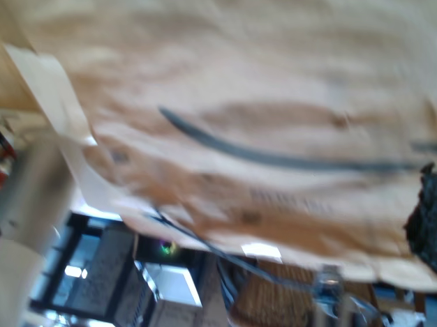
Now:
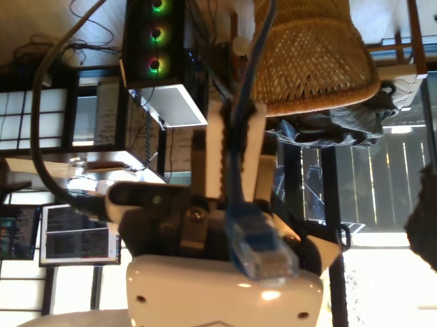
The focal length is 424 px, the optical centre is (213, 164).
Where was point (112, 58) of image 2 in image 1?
hidden
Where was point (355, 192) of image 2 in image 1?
out of view
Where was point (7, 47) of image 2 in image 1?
hidden
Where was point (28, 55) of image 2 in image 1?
hidden
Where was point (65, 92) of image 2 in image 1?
[72, 231]
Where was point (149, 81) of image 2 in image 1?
[158, 259]
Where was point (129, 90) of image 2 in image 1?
[135, 262]
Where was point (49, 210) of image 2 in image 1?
out of view
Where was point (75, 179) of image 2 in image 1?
out of view
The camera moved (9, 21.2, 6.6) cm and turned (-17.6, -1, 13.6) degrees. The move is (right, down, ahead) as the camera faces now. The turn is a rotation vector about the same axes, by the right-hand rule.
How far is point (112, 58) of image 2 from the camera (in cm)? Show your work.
In image 1: hidden, so can't triangulate
Estimated depth ≈ 229.7 cm
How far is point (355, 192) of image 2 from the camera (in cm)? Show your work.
In image 1: out of view, so can't triangulate
Estimated depth ≈ 295.8 cm
